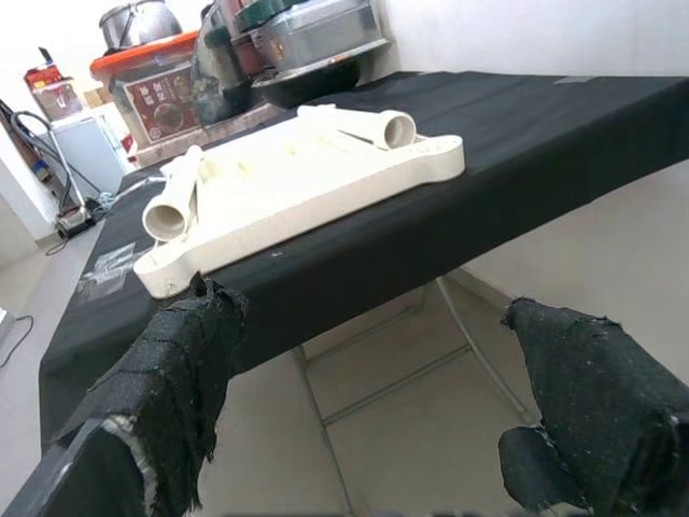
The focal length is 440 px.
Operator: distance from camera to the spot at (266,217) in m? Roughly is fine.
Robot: 0.48m
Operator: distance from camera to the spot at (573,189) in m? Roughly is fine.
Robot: 0.55m
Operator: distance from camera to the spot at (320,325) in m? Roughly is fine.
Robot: 0.49m
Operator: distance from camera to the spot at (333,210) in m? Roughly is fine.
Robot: 0.50m
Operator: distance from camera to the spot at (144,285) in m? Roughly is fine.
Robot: 0.50m
